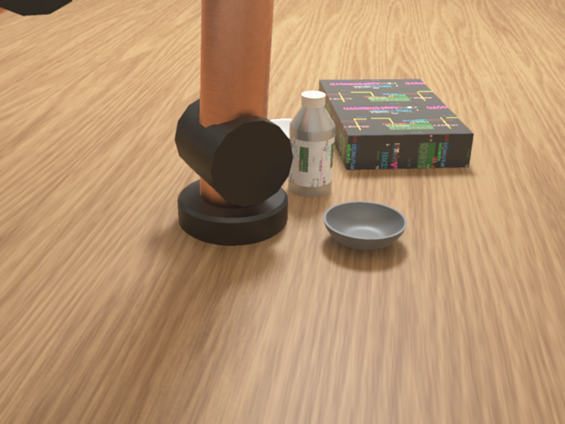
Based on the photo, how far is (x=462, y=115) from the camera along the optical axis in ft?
4.01

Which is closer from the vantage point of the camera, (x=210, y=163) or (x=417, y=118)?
(x=210, y=163)

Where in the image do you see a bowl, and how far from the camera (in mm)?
(364,225), 835 mm

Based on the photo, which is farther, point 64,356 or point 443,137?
point 443,137

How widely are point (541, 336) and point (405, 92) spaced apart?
1.959 feet

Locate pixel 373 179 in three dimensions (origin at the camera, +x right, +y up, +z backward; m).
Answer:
(0.125, 0.044, -0.969)

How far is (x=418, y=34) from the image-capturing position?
1.79 meters

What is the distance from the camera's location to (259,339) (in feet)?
2.11

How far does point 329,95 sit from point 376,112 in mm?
104

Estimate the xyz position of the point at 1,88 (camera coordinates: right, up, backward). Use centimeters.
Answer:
(-52.1, 22.8, -131.1)

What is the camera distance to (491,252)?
2.605 feet

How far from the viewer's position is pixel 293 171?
2.984ft

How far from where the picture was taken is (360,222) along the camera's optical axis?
83.7 cm

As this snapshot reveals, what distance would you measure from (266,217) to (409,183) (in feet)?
0.85

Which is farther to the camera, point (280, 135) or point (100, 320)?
point (280, 135)

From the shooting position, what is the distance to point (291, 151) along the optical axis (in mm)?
785

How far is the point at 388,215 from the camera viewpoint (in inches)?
32.65

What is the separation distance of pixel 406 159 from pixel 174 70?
0.64m
